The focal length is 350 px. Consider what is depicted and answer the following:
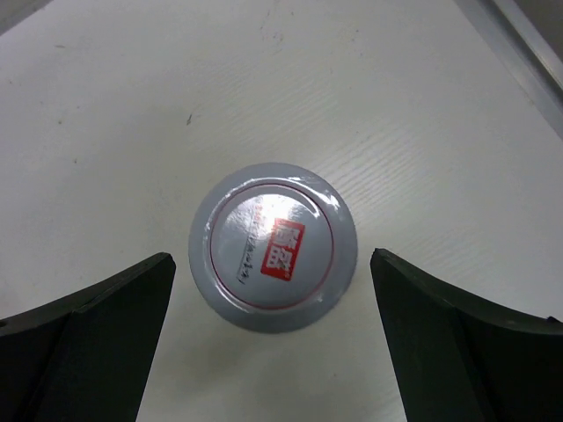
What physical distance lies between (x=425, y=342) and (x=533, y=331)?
0.036m

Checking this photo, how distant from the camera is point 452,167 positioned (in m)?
0.212

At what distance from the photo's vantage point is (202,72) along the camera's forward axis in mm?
235

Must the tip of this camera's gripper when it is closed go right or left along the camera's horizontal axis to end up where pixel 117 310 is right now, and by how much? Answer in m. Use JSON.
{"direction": "left", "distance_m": 0.043}

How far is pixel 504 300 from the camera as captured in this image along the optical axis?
20.1cm

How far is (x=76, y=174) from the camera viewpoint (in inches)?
9.36

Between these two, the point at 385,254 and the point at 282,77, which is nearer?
the point at 385,254

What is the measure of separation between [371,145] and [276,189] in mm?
116

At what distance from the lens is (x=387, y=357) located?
20.5 cm

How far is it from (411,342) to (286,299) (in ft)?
0.138

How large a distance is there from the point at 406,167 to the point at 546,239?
91 mm

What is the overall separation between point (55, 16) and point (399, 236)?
11.48 inches

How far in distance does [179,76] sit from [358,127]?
0.418 ft

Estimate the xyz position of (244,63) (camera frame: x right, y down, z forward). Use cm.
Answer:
(-2.6, -10.2, 23.3)

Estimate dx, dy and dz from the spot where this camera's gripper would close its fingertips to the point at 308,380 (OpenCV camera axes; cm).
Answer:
(2.0, 8.1, 5.9)

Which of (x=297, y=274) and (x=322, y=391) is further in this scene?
(x=322, y=391)

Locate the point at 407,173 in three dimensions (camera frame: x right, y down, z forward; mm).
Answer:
(77, -25, 214)

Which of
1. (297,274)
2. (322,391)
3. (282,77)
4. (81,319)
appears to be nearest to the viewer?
(81,319)

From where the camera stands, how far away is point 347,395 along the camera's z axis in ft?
0.671

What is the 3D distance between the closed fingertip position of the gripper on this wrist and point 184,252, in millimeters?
95

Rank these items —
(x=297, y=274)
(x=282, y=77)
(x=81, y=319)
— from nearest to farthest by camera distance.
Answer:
(x=81, y=319) < (x=297, y=274) < (x=282, y=77)

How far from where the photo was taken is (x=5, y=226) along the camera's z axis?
24.0 centimetres

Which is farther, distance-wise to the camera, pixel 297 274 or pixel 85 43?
pixel 85 43

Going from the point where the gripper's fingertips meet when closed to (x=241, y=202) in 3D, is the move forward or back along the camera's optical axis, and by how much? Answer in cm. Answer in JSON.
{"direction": "back", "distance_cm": 2.4}

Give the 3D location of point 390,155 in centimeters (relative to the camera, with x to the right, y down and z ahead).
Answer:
(6.7, -3.7, 21.6)

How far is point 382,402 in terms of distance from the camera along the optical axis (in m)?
0.202

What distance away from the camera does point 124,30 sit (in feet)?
0.806
